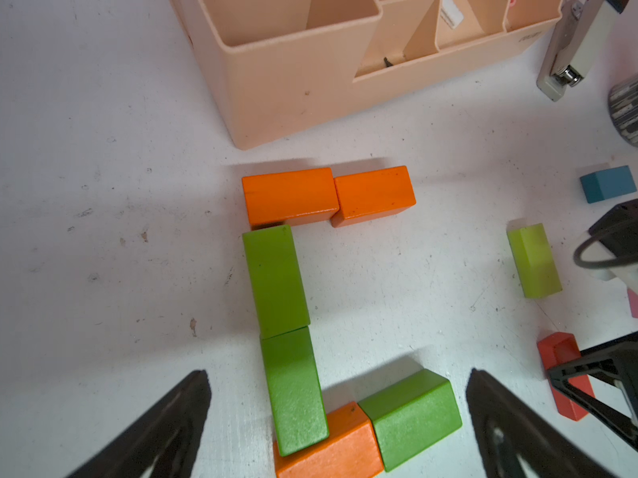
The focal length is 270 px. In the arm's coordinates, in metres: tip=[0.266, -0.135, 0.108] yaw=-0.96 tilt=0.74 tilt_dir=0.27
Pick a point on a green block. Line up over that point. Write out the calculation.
Green block: at (412, 412)
Spot straight below the gripper: (302, 352)
Gap right in the image ~ 0.070 m
Gap up in the image ~ -0.037 m
Image right, in the arm's axes = (cos(yaw), sin(yaw)) = (cos(-0.96), sin(-0.96)) = (0.574, -0.819)
Image up, in the arm's axes = (-sin(yaw), cos(yaw)) = (0.819, 0.574)
Move = gap right * image right + gap up * image up = 0.070 * (0.574, -0.819) + (-0.037) * (0.819, 0.574) = (0.010, -0.079) m
New position = tip + move = (0.266, -0.135) + (0.010, -0.079) = (0.276, -0.214) m
Distance to move = sqrt(0.010**2 + (-0.079)**2) = 0.080 m
Already lined up (within 0.02 m)? 0.080 >= 0.02, so no
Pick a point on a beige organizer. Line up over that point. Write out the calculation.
Beige organizer: at (290, 58)
Spot straight below the gripper: (302, 352)
Gap right in the image ~ -0.019 m
Gap up in the image ~ 0.134 m
Image right, in the arm's axes = (cos(yaw), sin(yaw)) = (cos(-0.96), sin(-0.96)) = (0.574, -0.819)
Image up, in the arm's axes = (-sin(yaw), cos(yaw)) = (0.819, 0.574)
Move = gap right * image right + gap up * image up = -0.019 * (0.574, -0.819) + 0.134 * (0.819, 0.574) = (0.099, 0.092) m
New position = tip + move = (0.266, -0.135) + (0.099, 0.092) = (0.365, -0.043) m
Distance to move = sqrt(0.099**2 + 0.092**2) = 0.135 m
Already lined up (within 0.02 m)? 0.135 >= 0.02, so no
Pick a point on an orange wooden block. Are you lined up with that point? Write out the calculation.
Orange wooden block: at (292, 198)
Spot straight below the gripper: (302, 352)
Gap right in the image ~ -0.009 m
Gap up in the image ~ 0.087 m
Image right, in the arm's axes = (cos(yaw), sin(yaw)) = (cos(-0.96), sin(-0.96)) = (0.574, -0.819)
Image up, in the arm's axes = (-sin(yaw), cos(yaw)) = (0.819, 0.574)
Move = gap right * image right + gap up * image up = -0.009 * (0.574, -0.819) + 0.087 * (0.819, 0.574) = (0.066, 0.057) m
New position = tip + move = (0.266, -0.135) + (0.066, 0.057) = (0.332, -0.078) m
Distance to move = sqrt(0.066**2 + 0.057**2) = 0.087 m
Lined up (within 0.02 m)? 0.087 >= 0.02, so no
